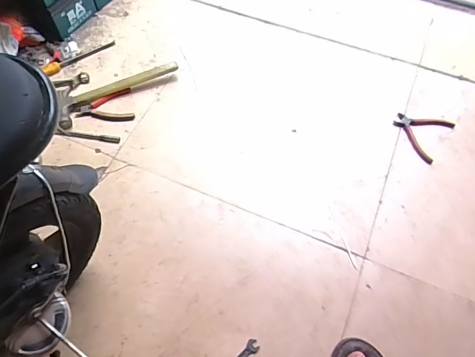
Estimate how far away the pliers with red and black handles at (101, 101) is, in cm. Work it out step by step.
Opposite edges: (75, 116), (131, 89)
True size across the view: about 15.4 cm
Apparent size = sqrt((131 - 75)^2 + (116 - 89)^2) = 62 px
Focal length: about 380 px
Distance = focal length * true size / apparent size = 380 * 15.4 / 62 = 94.4 cm
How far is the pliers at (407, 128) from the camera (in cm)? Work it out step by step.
Opposite edges: (392, 122), (455, 125)
True size across the view: about 15.2 cm
Apparent size = sqrt((455 - 392)^2 + (125 - 122)^2) = 63 px
Distance = focal length * true size / apparent size = 380 * 15.2 / 63 = 91.7 cm
